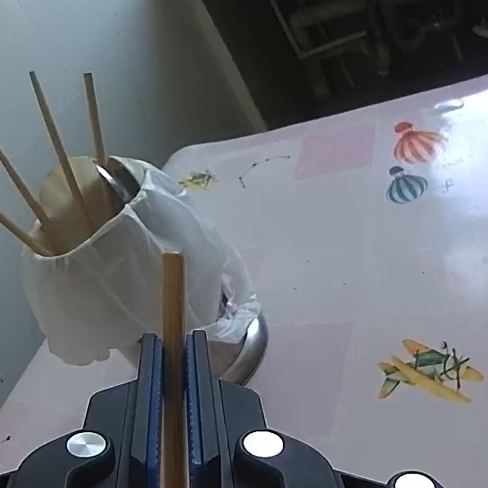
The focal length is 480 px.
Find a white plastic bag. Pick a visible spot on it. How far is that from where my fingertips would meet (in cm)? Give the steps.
Where the fingertips would meet: pixel (185, 367), depth ≈ 12.9 cm
White plastic bag: pixel (96, 296), depth ≈ 28.5 cm
Forward = object depth - fingertip depth = 28.5 - 12.9 = 15.6 cm
Right of the fingertips ≈ -5.2 cm
Down from the fingertips ≈ 0.1 cm
Distance = √(forward² + right² + down²) = √(15.6² + (-5.2)² + 0.1²) = 16.4 cm
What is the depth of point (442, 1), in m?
1.15
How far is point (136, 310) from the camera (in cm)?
28.5
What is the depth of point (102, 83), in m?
0.97
